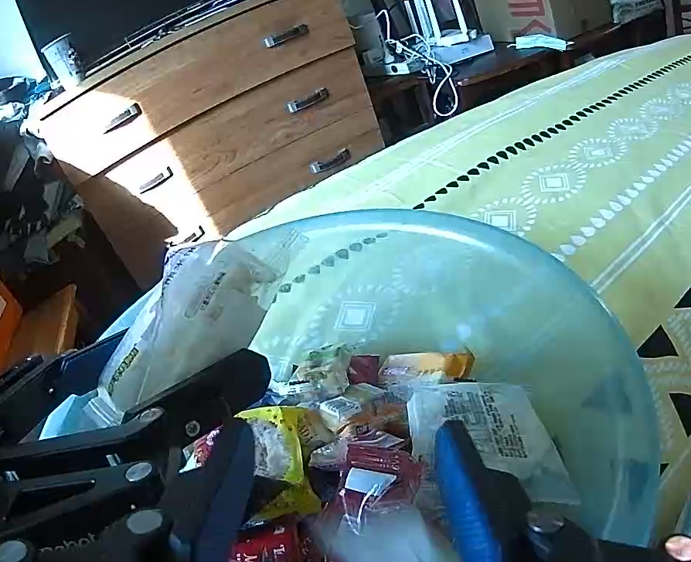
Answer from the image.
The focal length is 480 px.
**Question:** Of the point at (411, 39) and the point at (571, 475), which is a longer way from the camera?
**Answer:** The point at (411, 39)

**Question:** Depth to the point at (284, 560), please. (Unit: mm)
**Answer:** Approx. 210 millimeters

**Question:** So how far away from us is the point at (681, 54) in this picture in mm?
**Answer:** Approx. 719 millimeters

**Question:** Camera distance of the point at (624, 323) in mm?
**Answer:** Approx. 343 millimeters

**Question:** i need the depth for the point at (222, 117)
(Unit: mm)
**Answer:** Approx. 1038 millimeters

**Question:** How far off is the point at (229, 165) from whoever took this picture in mm?
**Answer:** Approx. 1103 millimeters

